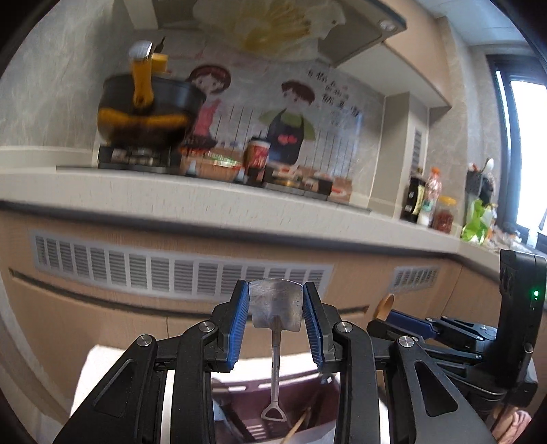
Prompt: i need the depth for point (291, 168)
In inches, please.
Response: 34.8 inches, roughly.

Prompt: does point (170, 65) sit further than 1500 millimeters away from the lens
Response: no

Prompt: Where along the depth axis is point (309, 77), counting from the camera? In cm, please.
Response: Maybe 77.7 centimeters.

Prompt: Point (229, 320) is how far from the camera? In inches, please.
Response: Close to 3.1 inches.

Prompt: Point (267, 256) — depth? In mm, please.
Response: Its depth is about 328 millimeters.

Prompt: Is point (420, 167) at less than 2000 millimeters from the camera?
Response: yes

